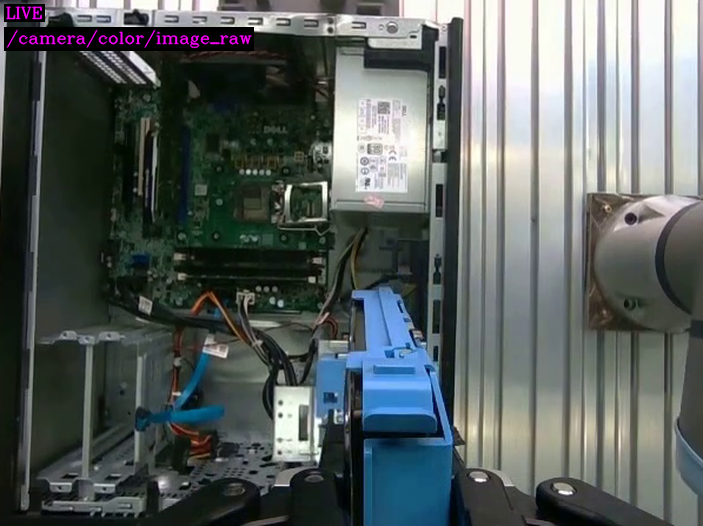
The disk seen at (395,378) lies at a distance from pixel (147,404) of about 0.35 metres.
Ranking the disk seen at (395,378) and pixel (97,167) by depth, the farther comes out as pixel (97,167).
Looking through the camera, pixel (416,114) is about 0.38 metres away.
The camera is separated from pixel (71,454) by 0.42 metres.
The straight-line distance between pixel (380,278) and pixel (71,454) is 0.34 metres.
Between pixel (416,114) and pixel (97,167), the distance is 0.33 metres.
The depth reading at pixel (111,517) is 0.36 metres.
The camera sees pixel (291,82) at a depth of 0.43 metres.
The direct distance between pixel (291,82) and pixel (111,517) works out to 0.39 metres.
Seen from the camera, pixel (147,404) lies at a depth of 0.41 metres.
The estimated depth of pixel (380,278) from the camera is 0.52 metres.
